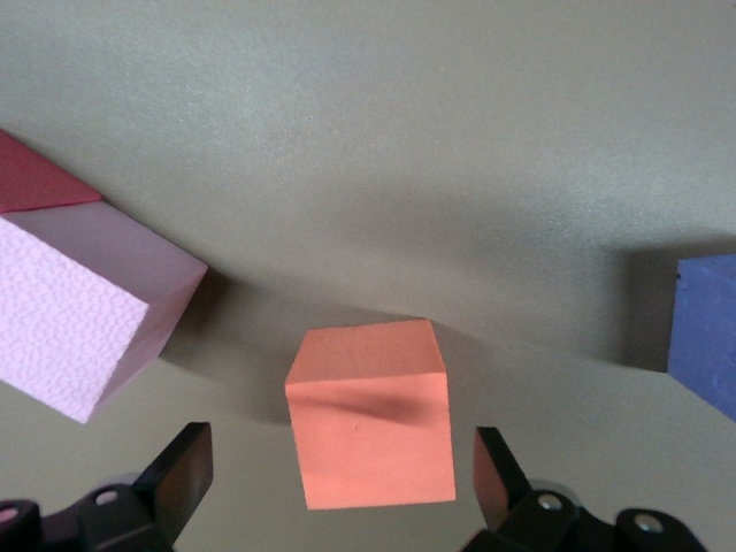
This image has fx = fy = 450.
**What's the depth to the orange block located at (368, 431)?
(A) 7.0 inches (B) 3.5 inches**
A

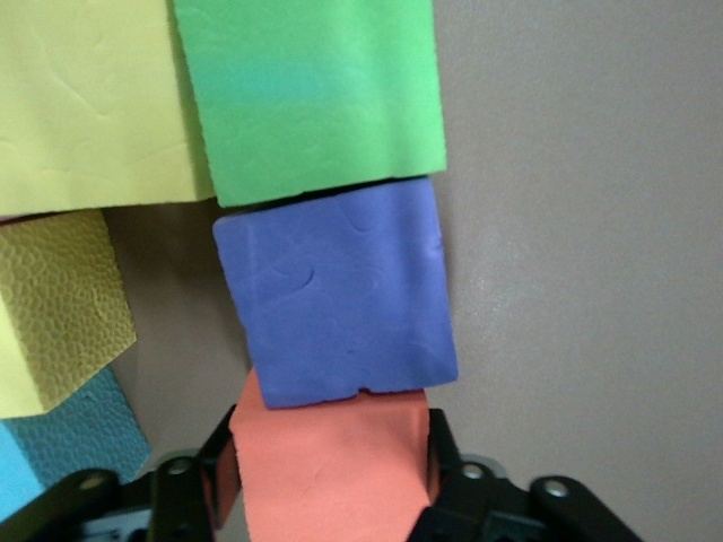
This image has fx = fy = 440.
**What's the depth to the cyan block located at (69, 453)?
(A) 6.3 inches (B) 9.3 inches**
A

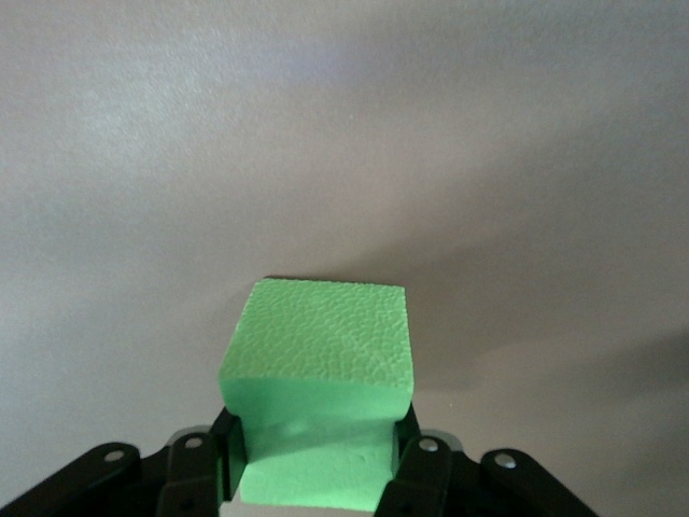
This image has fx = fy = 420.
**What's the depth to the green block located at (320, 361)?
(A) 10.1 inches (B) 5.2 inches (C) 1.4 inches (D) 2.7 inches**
B

